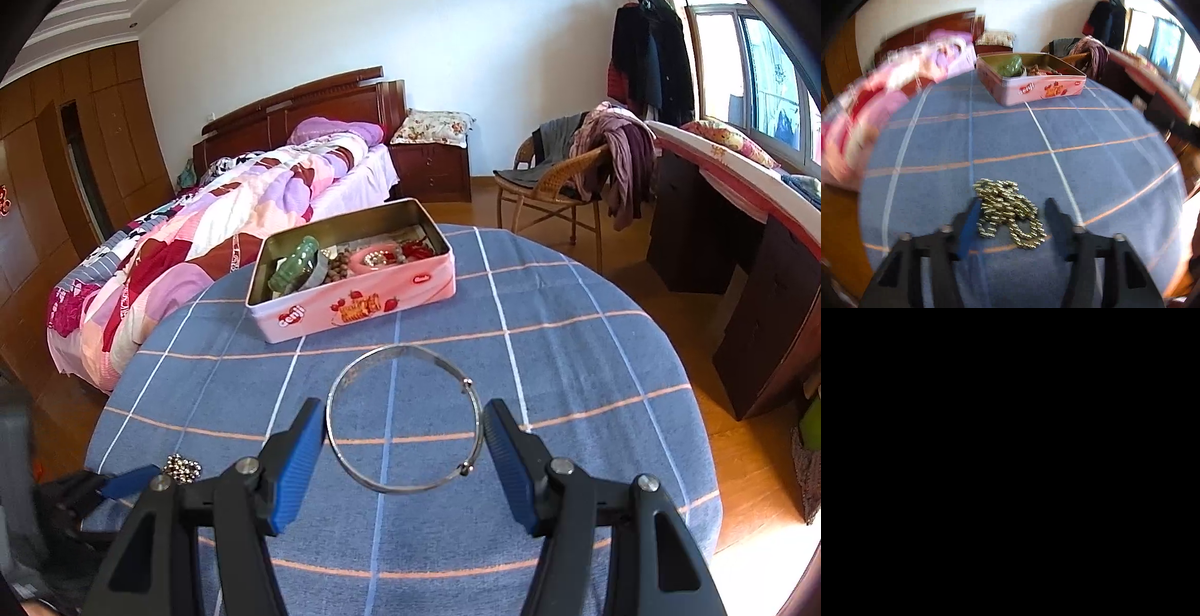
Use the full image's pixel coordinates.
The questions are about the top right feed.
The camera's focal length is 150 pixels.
Going straight from the blue checked tabletop located at (1093,166) to point (1127,218) covers 75 mm.
The distance from the camera to the blue checked tabletop located at (1093,166) is 153 mm.
Subtracting the depth of point (952,209) from that of point (947,89) gives 119 mm.
Of point (970,89) and point (1124,239), the camera is farther from point (970,89).
Of point (1117,90) and point (1127,218), the one with the larger depth is point (1117,90).
distance from point (947,89) to point (1124,239) is roughly 316 mm
From the look of it, point (1047,257) is 93 mm from the camera.
